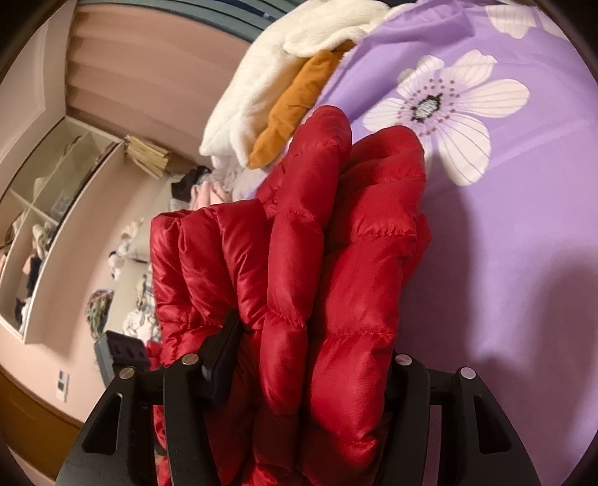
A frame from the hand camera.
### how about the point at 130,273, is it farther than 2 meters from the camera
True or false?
False

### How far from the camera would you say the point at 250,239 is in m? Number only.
0.102

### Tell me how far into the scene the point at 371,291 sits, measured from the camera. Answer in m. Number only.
0.068

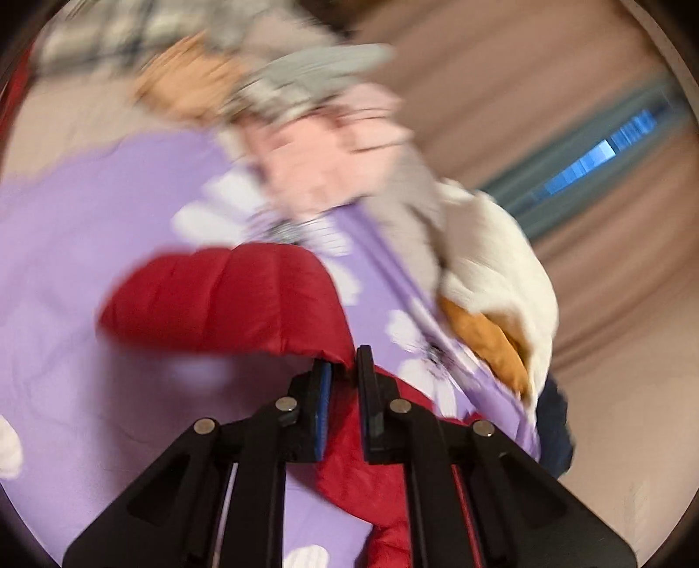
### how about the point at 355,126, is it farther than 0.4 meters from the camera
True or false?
False

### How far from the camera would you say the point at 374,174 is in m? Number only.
0.373

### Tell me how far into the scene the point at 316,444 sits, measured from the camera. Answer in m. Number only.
0.066

